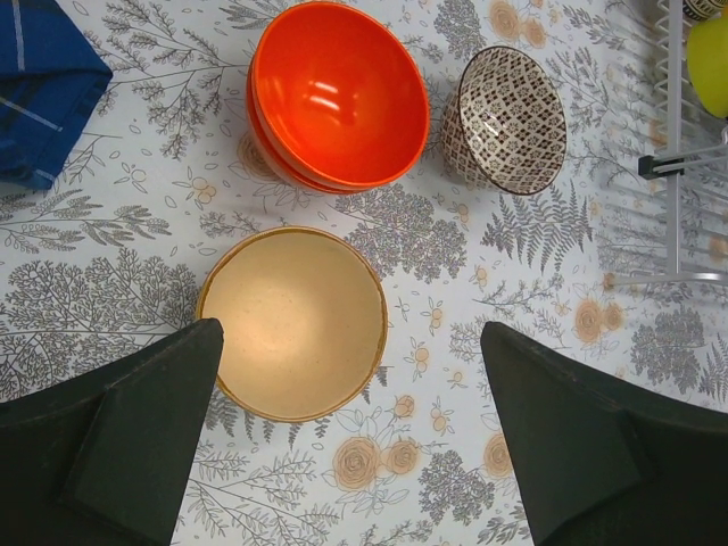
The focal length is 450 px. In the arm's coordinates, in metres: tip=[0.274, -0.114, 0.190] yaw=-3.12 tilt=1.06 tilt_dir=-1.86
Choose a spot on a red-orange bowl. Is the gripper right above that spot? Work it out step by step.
Red-orange bowl: pixel (337, 84)
Spot straight below the gripper: (236, 327)
Offset right in the picture ≈ 0.049 m
Offset up in the picture ≈ 0.157 m
Picture right, in the arm's axes = (cos(yaw), sin(yaw)) = (cos(-3.12), sin(-3.12)) = (-1.000, -0.022)
Picture up, in the arm's axes = (-sin(yaw), cos(yaw)) = (0.022, -1.000)
Move = offset right × picture right + offset up × picture up = 0.049 × (-1.000, -0.022) + 0.157 × (0.022, -1.000) = (-0.046, -0.158) m
Goal = tip + move = (0.274, -0.114) + (-0.046, -0.158) = (0.228, -0.272) m
Distance to move = √((-0.046)² + (-0.158)²) = 0.165 m
Lined up (within 0.02 m)? 0.165 ≥ 0.02, so no
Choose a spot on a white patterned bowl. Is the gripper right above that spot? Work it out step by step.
White patterned bowl: pixel (504, 122)
Spot straight below the gripper: (236, 327)
Offset right in the picture ≈ 0.226 m
Offset up in the picture ≈ 0.181 m
Picture right, in the arm's axes = (cos(yaw), sin(yaw)) = (cos(-3.12), sin(-3.12)) = (-1.000, -0.022)
Picture up, in the arm's axes = (-sin(yaw), cos(yaw)) = (0.022, -1.000)
Move = offset right × picture right + offset up × picture up = 0.226 × (-1.000, -0.022) + 0.181 × (0.022, -1.000) = (-0.222, -0.186) m
Goal = tip + move = (0.274, -0.114) + (-0.222, -0.186) = (0.052, -0.300) m
Distance to move = √((-0.222)² + (-0.186)²) = 0.290 m
Lined up (within 0.02 m)? 0.290 ≥ 0.02, so no
